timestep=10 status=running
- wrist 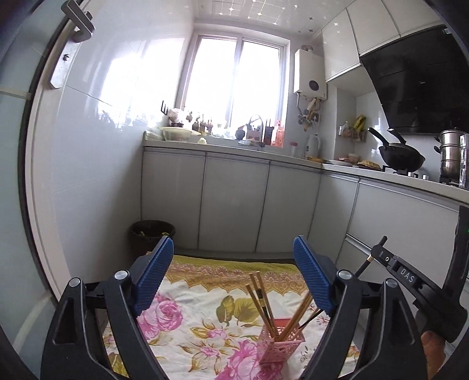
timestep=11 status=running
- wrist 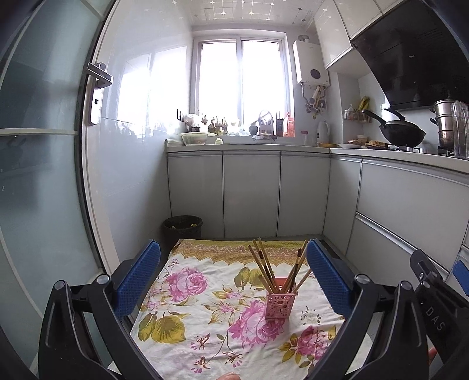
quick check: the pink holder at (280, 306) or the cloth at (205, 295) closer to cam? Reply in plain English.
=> Of the pink holder at (280, 306) and the cloth at (205, 295), nearest the camera position is the pink holder.
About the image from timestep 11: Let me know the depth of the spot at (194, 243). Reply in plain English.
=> The camera depth at the spot at (194, 243) is 0.785 metres.
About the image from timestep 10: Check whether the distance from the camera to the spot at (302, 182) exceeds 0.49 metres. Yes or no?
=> Yes.
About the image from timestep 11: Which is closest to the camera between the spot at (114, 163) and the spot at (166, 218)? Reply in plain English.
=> Comparing how far the spot at (114, 163) and the spot at (166, 218) are from the camera, the nearer is the spot at (114, 163).
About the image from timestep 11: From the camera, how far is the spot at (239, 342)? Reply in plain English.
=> The depth of the spot at (239, 342) is 0.319 metres.
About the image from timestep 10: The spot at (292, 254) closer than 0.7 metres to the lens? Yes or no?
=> No.
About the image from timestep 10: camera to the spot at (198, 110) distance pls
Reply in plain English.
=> The spot at (198, 110) sits 1.633 metres from the camera.
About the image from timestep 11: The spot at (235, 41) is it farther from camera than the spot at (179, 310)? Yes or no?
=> Yes.
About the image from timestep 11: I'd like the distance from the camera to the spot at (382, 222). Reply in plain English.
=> The estimated depth of the spot at (382, 222) from the camera is 0.657 metres.
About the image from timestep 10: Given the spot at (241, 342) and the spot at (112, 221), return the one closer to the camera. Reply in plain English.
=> When the spot at (241, 342) and the spot at (112, 221) are compared by distance to the camera, the closer is the spot at (241, 342).
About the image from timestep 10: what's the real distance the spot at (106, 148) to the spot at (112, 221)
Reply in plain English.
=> Going straight from the spot at (106, 148) to the spot at (112, 221) covers 0.324 metres.
